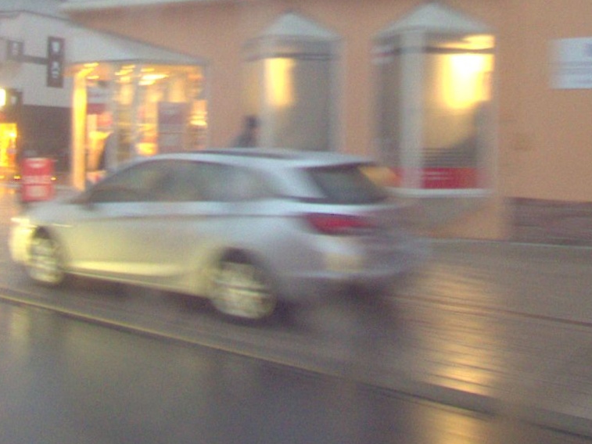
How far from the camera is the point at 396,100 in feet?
41.1

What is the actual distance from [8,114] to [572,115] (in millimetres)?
38498

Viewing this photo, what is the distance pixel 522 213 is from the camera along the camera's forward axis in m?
11.7

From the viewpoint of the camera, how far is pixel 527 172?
1168 centimetres

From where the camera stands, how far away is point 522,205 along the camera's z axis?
11.7 meters

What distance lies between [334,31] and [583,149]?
411 cm

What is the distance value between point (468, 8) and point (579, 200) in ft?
10.3

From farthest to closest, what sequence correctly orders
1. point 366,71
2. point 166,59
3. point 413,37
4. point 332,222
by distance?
point 166,59, point 366,71, point 413,37, point 332,222

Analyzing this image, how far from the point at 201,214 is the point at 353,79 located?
641cm

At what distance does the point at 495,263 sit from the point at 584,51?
319 centimetres

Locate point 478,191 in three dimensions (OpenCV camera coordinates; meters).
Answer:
(2.65, -0.46, 11.78)

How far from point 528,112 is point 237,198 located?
6.38 m

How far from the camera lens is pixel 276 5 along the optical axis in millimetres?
13090

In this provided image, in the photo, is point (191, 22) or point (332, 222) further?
point (191, 22)

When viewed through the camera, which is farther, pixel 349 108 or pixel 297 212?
pixel 349 108

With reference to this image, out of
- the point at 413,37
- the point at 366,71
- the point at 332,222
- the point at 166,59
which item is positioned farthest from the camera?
the point at 166,59

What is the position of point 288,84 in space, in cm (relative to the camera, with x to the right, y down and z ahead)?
(-11, -213, 1233)

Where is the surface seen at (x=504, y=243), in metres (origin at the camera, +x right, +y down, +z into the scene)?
(2.99, 0.27, 11.72)

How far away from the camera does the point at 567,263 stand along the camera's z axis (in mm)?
11529

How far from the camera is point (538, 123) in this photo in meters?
11.5

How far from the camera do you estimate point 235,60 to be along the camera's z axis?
1348 centimetres

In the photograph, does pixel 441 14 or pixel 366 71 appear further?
pixel 366 71

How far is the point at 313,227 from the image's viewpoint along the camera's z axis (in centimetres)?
630
